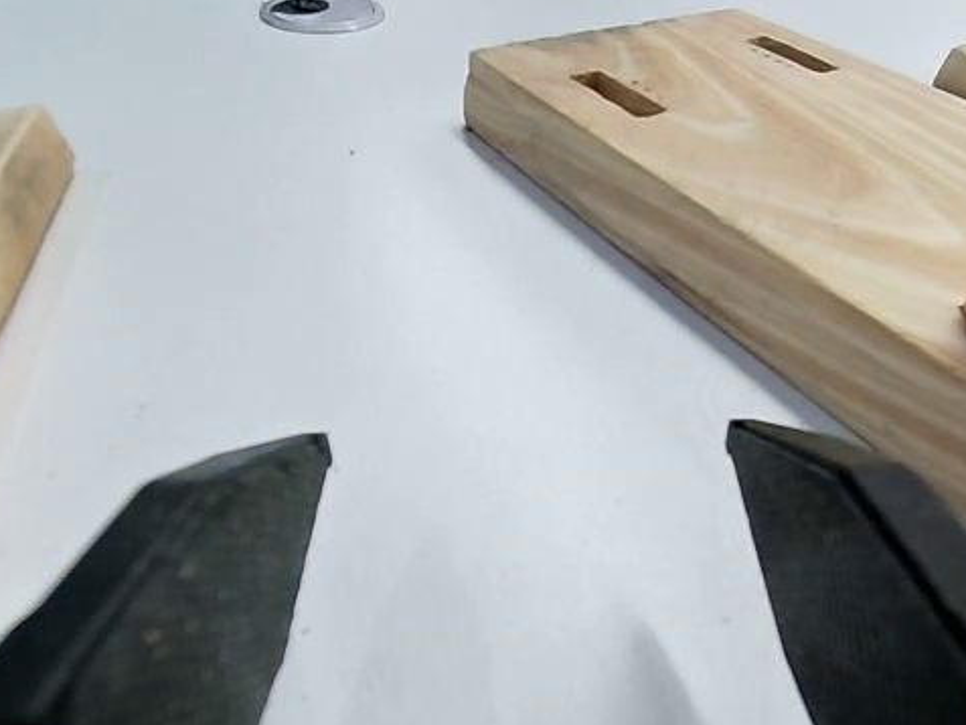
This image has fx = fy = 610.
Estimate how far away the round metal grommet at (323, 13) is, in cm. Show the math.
Physical size ≈ 6.1 cm
Edges: (260, 13), (383, 13)
Apparent size = 383 − 260 = 123 px
Depth = focal length × physical size ÷ apparent size = 610 × 6.1 ÷ 123 = 30.3 cm
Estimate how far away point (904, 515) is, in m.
0.062
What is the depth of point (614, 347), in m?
0.169
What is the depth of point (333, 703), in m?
0.105
